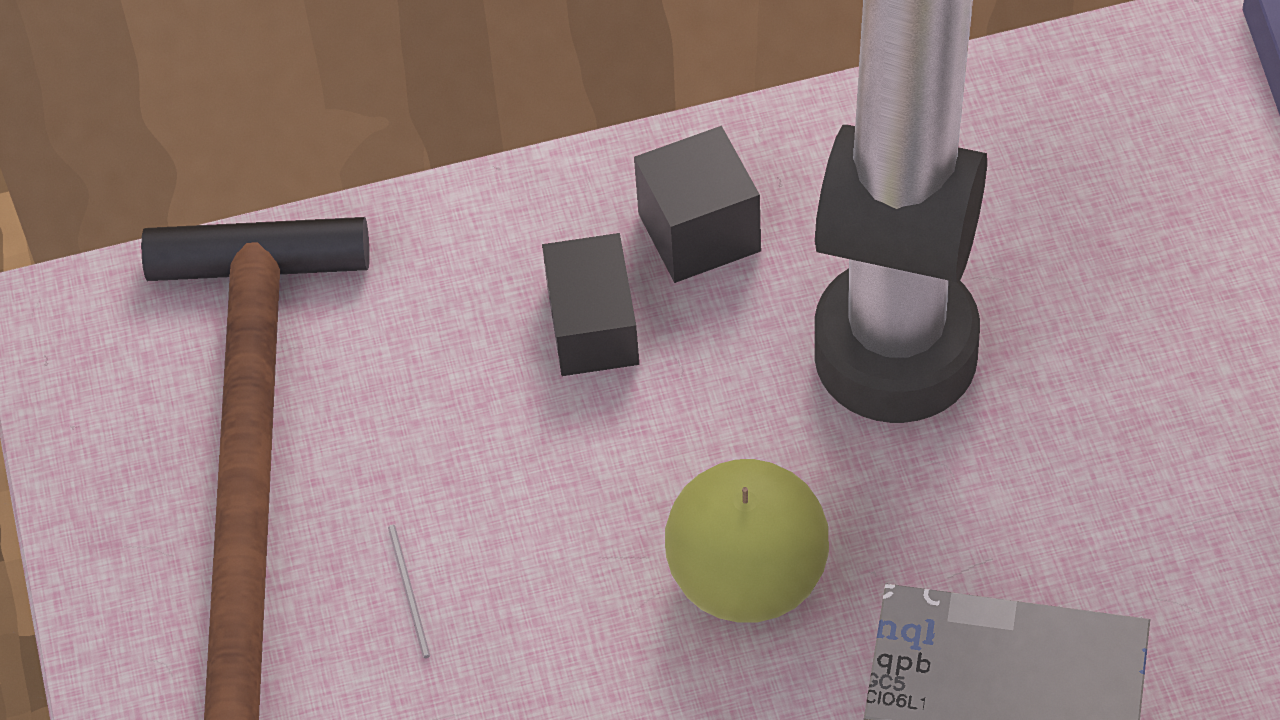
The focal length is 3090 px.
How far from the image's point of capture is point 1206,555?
142.8cm

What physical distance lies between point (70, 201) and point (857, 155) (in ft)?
2.807

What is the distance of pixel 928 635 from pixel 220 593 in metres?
0.329

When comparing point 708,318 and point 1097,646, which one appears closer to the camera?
point 1097,646

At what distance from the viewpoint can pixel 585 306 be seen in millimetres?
1482

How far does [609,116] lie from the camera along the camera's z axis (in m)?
2.150

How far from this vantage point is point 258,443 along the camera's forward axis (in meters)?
1.460

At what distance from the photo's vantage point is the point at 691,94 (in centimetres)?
215.4

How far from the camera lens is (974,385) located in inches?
58.53

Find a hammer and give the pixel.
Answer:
(247, 415)

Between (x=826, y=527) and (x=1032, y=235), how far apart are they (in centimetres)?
22.4

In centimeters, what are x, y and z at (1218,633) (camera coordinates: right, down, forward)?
(26.3, 12.4, 140.5)

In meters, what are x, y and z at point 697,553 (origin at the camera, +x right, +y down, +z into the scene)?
(0.026, 0.086, 1.375)

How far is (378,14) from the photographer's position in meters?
2.002

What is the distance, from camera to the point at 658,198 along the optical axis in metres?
1.500

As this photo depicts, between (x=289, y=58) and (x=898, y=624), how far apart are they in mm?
828

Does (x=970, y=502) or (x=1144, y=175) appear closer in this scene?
(x=970, y=502)

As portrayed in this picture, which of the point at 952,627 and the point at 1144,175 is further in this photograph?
the point at 1144,175
